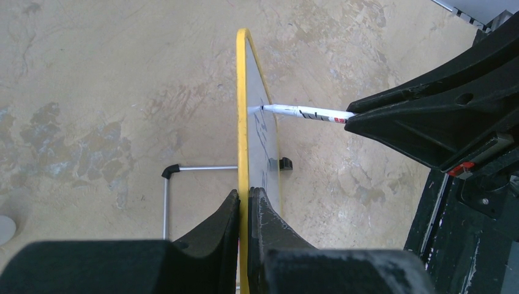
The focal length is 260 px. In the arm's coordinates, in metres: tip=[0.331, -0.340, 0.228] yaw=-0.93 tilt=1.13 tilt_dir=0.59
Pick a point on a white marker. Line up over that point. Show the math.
White marker: at (302, 111)
Going straight down, the gripper lands at: (239, 211)
Error right in the picture ≈ 0.046 m
Error up in the picture ≈ 0.075 m
Picture right, in the arm's axes = (cos(yaw), sin(yaw)) = (cos(-0.93), sin(-0.93)) = (0.598, -0.802)
Picture up, in the arm's axes = (-sin(yaw), cos(yaw)) = (0.802, 0.598)
Move = error right * picture right + error up * picture up = 0.046 * (0.598, -0.802) + 0.075 * (0.802, 0.598) = (0.088, 0.008) m
New position = tip + move = (0.331, -0.340) + (0.088, 0.008) = (0.419, -0.332) m
Length of the move = sqrt(0.088^2 + 0.008^2) = 0.088 m
Lined up to begin with (within 0.02 m)? 0.088 >= 0.02, so no
